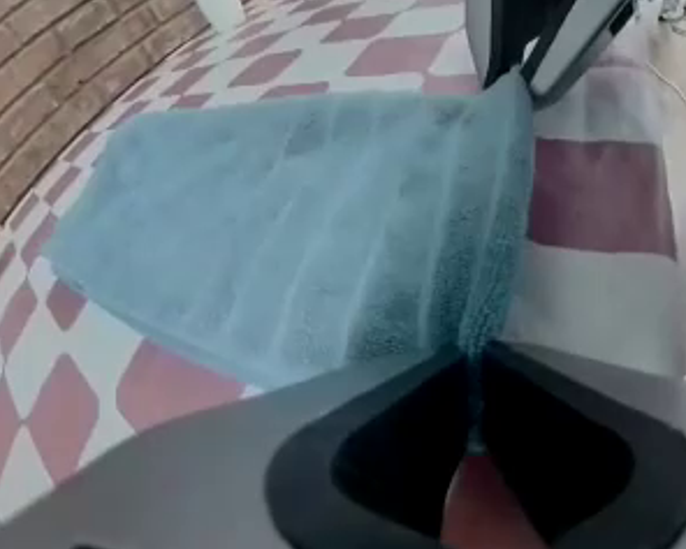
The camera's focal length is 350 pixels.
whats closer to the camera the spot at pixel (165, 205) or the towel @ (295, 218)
the towel @ (295, 218)

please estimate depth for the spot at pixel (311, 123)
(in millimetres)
206 mm

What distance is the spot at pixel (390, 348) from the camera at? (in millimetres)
139 mm

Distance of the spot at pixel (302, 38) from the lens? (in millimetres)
375 mm

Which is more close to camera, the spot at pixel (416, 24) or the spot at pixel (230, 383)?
the spot at pixel (230, 383)

